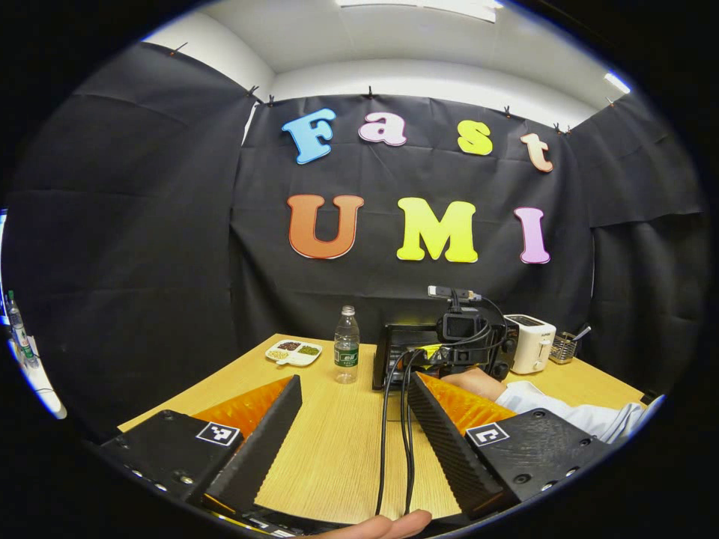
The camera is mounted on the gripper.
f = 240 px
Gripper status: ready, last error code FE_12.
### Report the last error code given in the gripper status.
The last error code is FE_12.

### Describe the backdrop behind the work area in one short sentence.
The area is enclosed by black fabric curtains with colorful letters on them.

### How far from the wooden table at (332,448) is pixel (307,335)?
approx. 65.5 centimetres

### Could you tell me how far apart the white toaster at (532,343) and the point at (396,345) really are?
approx. 36.3 centimetres

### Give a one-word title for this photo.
Robotics

### The wooden table at (332,448) — depth?
approx. 27.6 centimetres

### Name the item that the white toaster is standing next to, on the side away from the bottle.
A wire mesh holder

